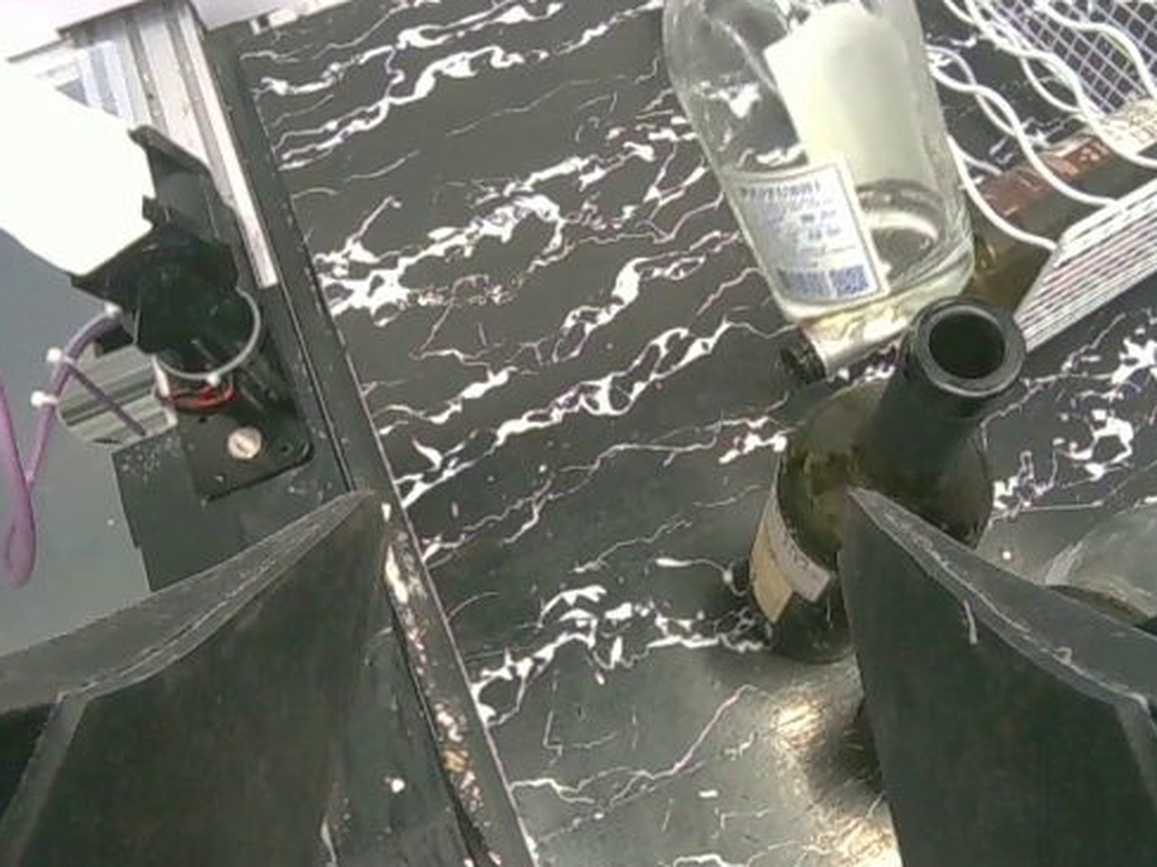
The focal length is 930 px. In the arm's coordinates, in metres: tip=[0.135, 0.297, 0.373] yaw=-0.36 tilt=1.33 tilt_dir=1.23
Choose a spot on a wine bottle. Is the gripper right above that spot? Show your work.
Wine bottle: pixel (1155, 553)
Spot straight below the gripper: (655, 748)
Error right in the picture ≈ 0.189 m
Error up in the picture ≈ 0.051 m
Picture right, in the arm's axes = (cos(yaw), sin(yaw)) = (cos(-0.36), sin(-0.36)) = (0.936, -0.352)
Picture up, in the arm's axes = (-sin(yaw), cos(yaw)) = (0.352, 0.936)
Move = error right × picture right + error up × picture up = 0.189 × (0.936, -0.352) + 0.051 × (0.352, 0.936) = (0.195, -0.019) m
New position = tip + move = (0.135, 0.297) + (0.195, -0.019) = (0.330, 0.278) m
Length of the move = √(0.195² + (-0.019)²) = 0.196 m
Lined up (within 0.02 m)? 0.196 ≥ 0.02, so no
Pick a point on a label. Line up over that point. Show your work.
Label: pixel (797, 216)
Spot straight below the gripper: (655, 748)
Error right in the picture ≈ 0.061 m
Error up in the picture ≈ 0.168 m
Picture right, in the arm's axes = (cos(yaw), sin(yaw)) = (cos(-0.36), sin(-0.36)) = (0.936, -0.352)
Picture up, in the arm's axes = (-sin(yaw), cos(yaw)) = (0.352, 0.936)
Move = error right × picture right + error up × picture up = 0.061 × (0.936, -0.352) + 0.168 × (0.352, 0.936) = (0.116, 0.136) m
New position = tip + move = (0.135, 0.297) + (0.116, 0.136) = (0.251, 0.433) m
Length of the move = √(0.116² + 0.136²) = 0.179 m
Lined up to begin with (within 0.02 m)? 0.179 ≥ 0.02, so no
